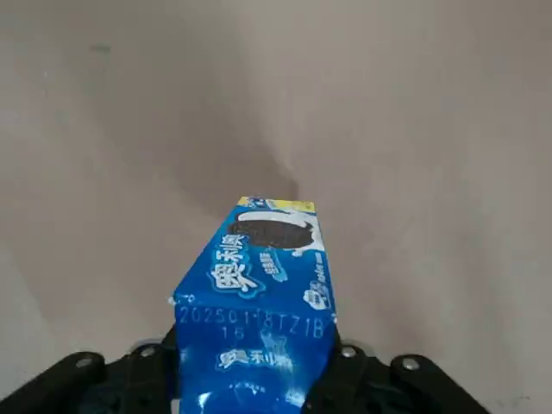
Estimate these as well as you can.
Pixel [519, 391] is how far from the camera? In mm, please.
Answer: Approximately 338 mm
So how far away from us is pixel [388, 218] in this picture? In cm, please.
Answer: Approximately 31.1 cm
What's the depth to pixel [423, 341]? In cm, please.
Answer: Approximately 33.4 cm
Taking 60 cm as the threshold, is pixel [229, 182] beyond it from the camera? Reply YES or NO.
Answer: NO
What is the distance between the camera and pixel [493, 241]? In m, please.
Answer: Approximately 0.309 m
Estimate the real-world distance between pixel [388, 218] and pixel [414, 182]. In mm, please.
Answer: Approximately 40 mm
